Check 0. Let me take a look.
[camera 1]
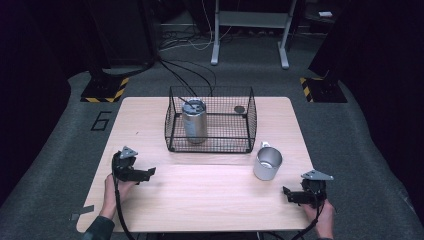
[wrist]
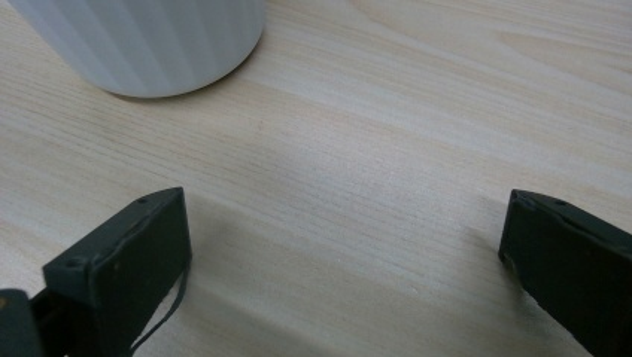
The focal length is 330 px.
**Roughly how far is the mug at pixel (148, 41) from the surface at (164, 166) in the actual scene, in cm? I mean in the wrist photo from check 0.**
4.1

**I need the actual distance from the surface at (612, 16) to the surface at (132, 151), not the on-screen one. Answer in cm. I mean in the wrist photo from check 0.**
21.5

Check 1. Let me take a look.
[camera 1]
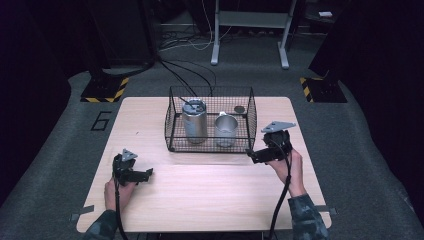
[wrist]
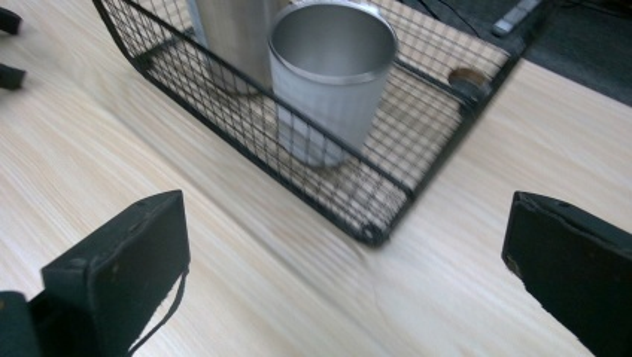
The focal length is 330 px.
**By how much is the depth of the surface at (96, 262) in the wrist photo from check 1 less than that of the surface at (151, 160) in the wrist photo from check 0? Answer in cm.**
6.0

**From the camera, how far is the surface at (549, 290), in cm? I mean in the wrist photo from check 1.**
7.4

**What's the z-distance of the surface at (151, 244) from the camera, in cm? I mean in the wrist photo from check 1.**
6.9

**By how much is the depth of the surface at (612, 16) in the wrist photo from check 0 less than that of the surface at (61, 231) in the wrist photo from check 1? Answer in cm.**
10.3

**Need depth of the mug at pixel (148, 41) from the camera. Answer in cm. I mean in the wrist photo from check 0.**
9.7

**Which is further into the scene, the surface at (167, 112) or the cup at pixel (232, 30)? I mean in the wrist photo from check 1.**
surface at (167, 112)

